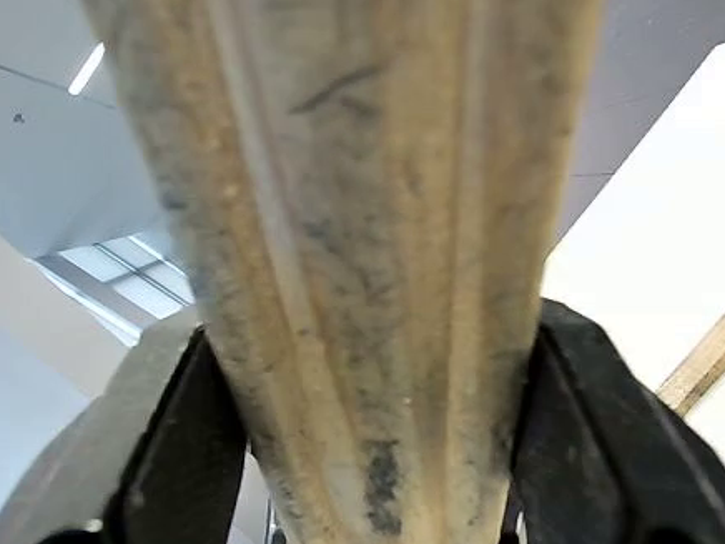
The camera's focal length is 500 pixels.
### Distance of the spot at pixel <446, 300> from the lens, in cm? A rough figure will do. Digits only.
6

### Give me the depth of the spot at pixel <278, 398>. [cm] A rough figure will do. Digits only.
7

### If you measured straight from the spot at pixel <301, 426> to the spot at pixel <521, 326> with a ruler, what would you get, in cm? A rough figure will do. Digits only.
3

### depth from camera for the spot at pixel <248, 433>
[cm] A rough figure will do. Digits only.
8

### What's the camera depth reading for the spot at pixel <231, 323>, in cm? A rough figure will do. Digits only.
6

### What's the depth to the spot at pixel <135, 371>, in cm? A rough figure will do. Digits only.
7

